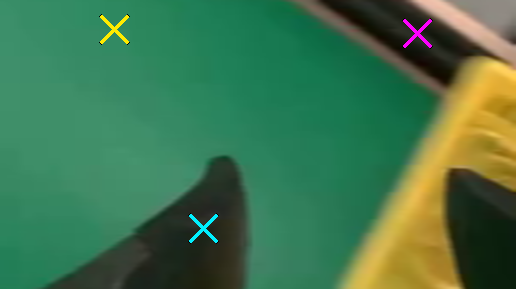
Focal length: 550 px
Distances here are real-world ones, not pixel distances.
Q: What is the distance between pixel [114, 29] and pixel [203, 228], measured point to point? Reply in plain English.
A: The direct distance between pixel [114, 29] and pixel [203, 228] works out to 0.212 meters.
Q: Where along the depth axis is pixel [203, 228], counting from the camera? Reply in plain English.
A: The estimated depth of pixel [203, 228] from the camera is 0.078 meters.
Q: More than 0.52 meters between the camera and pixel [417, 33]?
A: no
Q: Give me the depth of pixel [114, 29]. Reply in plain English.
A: Along the camera's viewing axis, pixel [114, 29] is 0.270 meters out.
